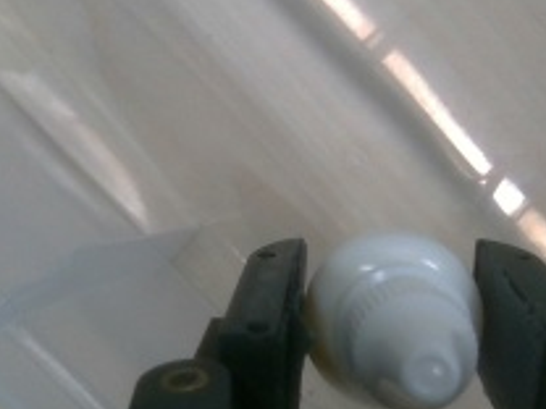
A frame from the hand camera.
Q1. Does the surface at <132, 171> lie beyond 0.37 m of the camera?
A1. nope

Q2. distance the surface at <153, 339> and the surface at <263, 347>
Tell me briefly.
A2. Best guess: 0.135 m.

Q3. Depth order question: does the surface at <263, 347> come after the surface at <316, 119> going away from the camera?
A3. nope

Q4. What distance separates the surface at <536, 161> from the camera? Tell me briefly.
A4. Maybe 0.184 m.

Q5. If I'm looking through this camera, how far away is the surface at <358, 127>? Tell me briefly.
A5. 0.190 m.

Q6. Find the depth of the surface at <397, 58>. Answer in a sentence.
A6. It's roughly 0.188 m from the lens.

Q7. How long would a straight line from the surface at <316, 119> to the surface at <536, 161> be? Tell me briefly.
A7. Roughly 0.075 m in a straight line.

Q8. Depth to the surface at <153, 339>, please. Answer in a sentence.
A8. That's 0.199 m.

